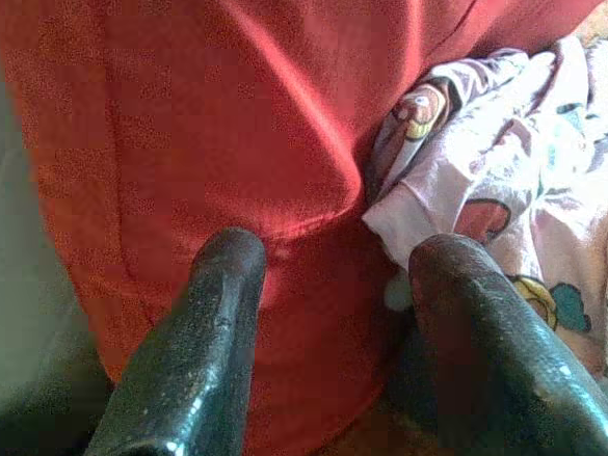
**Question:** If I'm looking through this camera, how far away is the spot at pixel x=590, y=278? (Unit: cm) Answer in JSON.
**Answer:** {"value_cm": 33.5}

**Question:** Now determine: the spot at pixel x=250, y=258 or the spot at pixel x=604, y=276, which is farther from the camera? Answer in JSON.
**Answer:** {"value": "spot at pixel x=604, y=276"}

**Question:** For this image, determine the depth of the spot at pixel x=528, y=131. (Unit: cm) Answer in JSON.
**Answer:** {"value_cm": 40.4}

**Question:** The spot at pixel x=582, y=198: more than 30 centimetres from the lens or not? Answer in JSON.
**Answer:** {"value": true}

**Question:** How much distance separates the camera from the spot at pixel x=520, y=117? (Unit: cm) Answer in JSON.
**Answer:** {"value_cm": 41.1}

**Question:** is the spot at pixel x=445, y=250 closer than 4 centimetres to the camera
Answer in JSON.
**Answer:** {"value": false}

